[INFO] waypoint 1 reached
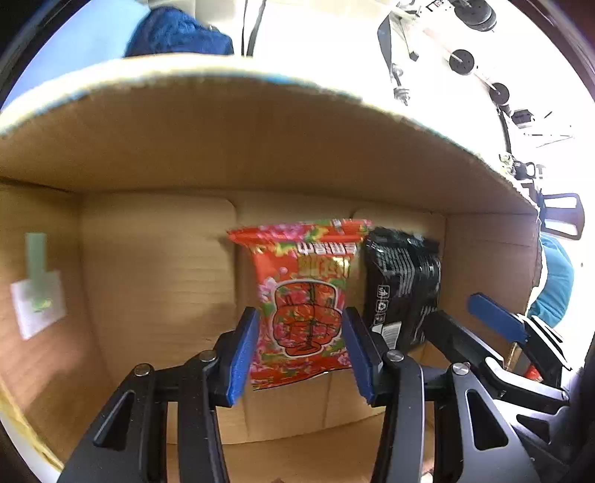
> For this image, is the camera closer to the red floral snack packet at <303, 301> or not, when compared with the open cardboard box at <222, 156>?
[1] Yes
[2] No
2
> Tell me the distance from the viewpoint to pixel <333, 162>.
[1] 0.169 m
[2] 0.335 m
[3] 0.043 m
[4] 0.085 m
4
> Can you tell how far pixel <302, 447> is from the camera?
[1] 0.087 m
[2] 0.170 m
2
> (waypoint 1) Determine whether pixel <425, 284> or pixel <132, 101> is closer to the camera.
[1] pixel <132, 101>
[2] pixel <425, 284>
1
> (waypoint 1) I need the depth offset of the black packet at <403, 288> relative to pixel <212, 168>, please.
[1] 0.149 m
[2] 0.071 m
2
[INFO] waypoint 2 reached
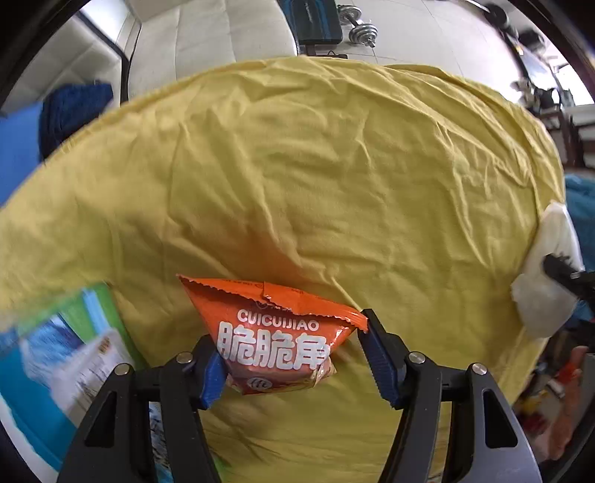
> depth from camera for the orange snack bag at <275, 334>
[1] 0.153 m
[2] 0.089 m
2
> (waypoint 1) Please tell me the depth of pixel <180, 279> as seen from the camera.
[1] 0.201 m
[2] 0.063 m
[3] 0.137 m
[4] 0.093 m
3
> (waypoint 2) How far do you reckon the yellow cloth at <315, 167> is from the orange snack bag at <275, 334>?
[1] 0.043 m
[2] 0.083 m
2
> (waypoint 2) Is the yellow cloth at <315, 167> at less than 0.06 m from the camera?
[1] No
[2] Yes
1
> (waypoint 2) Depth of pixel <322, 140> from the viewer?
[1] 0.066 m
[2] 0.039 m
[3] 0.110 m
3
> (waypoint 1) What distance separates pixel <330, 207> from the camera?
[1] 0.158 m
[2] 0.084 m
1
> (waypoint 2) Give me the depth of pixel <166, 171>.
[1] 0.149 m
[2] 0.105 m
2
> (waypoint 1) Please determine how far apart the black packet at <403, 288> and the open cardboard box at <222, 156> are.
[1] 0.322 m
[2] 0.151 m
2
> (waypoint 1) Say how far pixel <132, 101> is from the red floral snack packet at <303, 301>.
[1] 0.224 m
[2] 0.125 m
2
